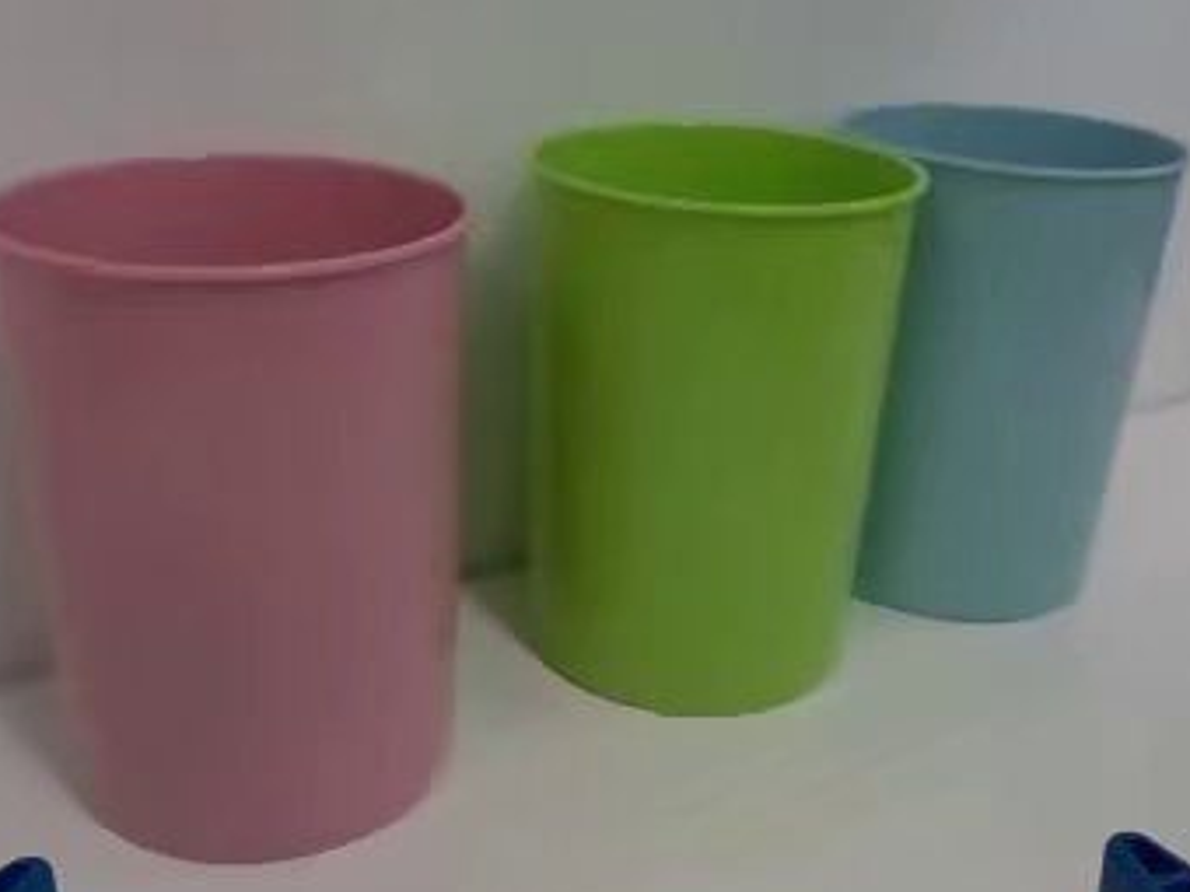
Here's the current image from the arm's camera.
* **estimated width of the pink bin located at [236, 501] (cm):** 14.6
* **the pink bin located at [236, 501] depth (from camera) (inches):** 17.2
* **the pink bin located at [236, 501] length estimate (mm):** 268
